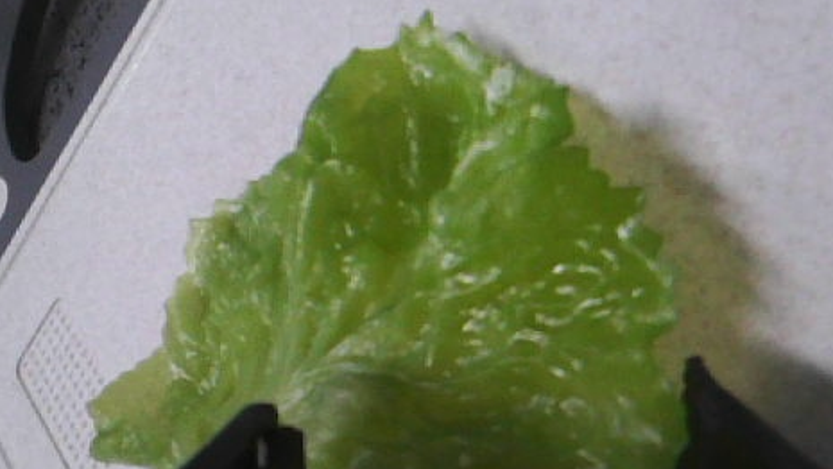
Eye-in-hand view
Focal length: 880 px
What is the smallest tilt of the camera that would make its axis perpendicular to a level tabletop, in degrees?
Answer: 39 degrees
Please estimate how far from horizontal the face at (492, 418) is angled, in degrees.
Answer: 13 degrees
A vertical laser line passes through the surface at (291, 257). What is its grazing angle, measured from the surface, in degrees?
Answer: 68 degrees
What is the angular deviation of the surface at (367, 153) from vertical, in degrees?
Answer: 60 degrees
